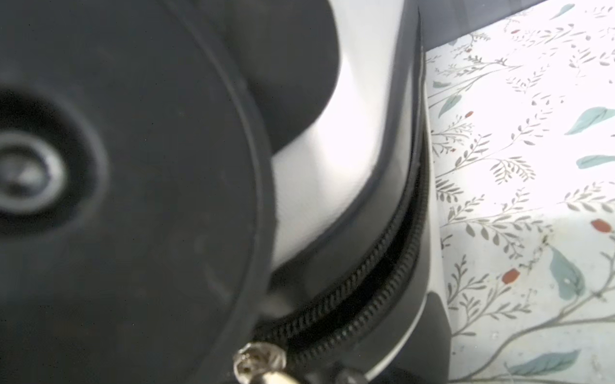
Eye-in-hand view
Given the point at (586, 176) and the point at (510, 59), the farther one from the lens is the point at (510, 59).
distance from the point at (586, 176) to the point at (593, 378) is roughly 11.4 cm
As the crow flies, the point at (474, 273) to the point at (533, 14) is 30.5 cm.
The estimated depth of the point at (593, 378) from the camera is 13.4 cm.
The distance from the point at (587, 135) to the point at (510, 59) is 13.7 cm.
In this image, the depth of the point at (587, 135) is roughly 21.9 cm.
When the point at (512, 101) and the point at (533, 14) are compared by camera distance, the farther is the point at (533, 14).
